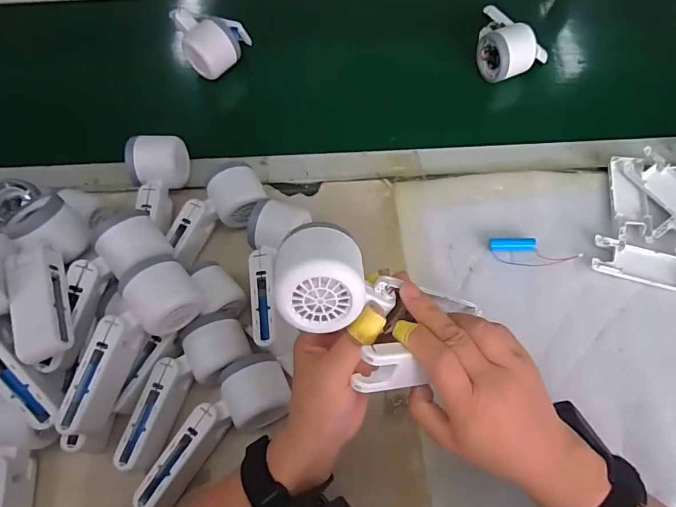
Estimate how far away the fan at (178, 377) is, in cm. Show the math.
Endpoints: (238, 320), (112, 460)
Real size ≈ 18.5 cm
Apparent size = √((238 − 112)² + (460 − 320)²) = 188 px
Focal length ≈ 440 px
Distance from the camera = focal length × real size / apparent size = 440 × 18.5 / 188 = 43.3 cm
